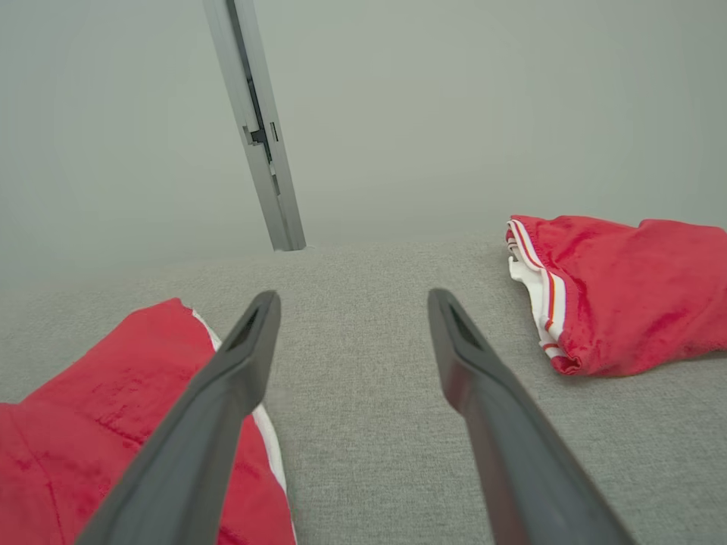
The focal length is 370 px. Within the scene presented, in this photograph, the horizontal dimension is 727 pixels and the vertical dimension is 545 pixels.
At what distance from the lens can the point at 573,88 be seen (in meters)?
0.661

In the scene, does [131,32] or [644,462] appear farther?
[131,32]

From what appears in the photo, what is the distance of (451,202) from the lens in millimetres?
768

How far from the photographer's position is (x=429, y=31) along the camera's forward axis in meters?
0.620

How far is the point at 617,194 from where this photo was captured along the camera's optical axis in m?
0.753

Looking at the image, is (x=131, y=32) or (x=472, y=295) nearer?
(x=472, y=295)

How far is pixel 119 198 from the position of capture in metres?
0.776

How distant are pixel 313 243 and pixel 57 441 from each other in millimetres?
644

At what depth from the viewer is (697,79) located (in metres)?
0.650

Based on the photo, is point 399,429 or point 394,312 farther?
point 394,312

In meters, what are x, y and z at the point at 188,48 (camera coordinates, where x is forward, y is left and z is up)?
(0.634, 0.307, 0.396)

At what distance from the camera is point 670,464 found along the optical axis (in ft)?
0.666

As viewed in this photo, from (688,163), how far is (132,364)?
947 mm

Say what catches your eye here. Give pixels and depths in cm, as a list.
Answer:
- garment [84,424]: 21.2 cm

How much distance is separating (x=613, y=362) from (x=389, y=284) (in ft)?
0.647

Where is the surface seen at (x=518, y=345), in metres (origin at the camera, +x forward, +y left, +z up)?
(0.287, -0.116, -0.055)

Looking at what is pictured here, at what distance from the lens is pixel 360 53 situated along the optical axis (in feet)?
2.086

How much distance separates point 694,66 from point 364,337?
768 mm
